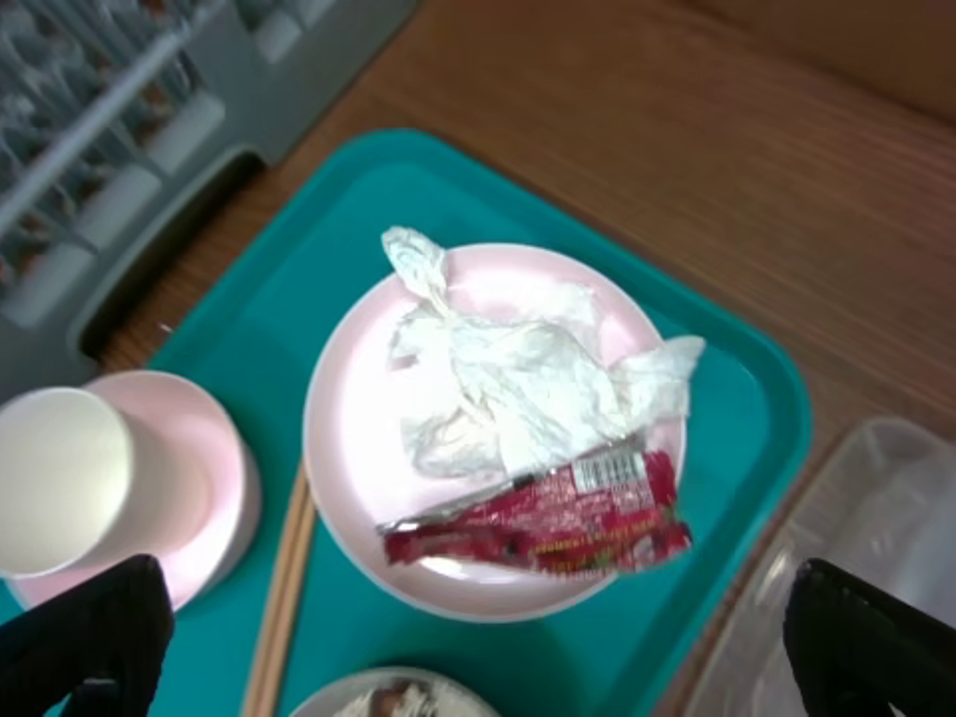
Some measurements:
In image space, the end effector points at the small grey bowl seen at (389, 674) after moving down.
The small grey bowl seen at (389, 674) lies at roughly 27.9 cm from the camera.
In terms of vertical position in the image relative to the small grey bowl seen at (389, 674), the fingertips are further up.
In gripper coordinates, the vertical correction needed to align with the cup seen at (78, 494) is 8.9 cm down.
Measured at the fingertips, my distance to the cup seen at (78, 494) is 23.3 cm.
